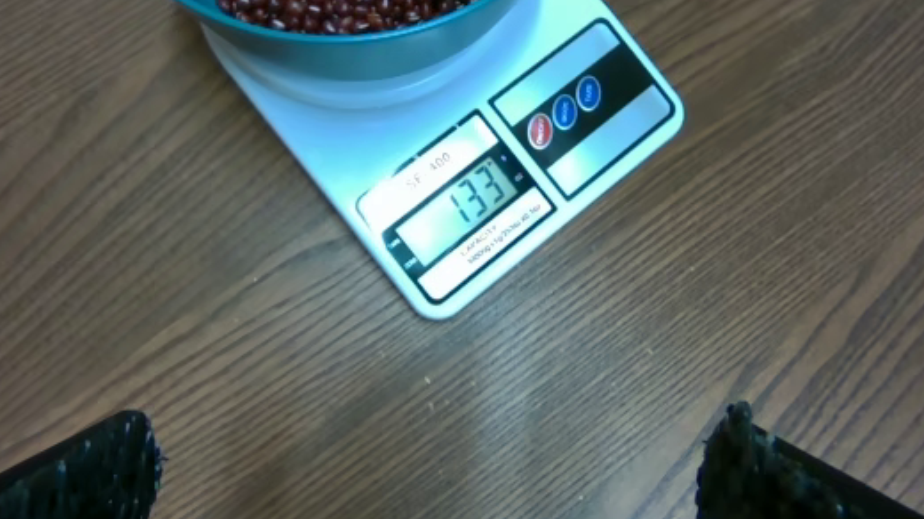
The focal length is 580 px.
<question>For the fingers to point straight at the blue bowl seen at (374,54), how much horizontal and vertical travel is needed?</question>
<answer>Roughly 2.1 centimeters to the left and 4.5 centimeters up.</answer>
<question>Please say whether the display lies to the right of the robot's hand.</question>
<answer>Yes</answer>
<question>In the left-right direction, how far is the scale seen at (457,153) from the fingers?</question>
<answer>Just about 0.7 centimeters to the right.</answer>
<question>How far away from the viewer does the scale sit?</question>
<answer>24.7 centimeters.</answer>
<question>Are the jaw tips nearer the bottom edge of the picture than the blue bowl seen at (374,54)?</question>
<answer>Yes.</answer>
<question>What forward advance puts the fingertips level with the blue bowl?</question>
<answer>Approximately 11.9 centimeters.</answer>
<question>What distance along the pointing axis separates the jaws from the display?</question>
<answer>16.1 centimeters or so.</answer>
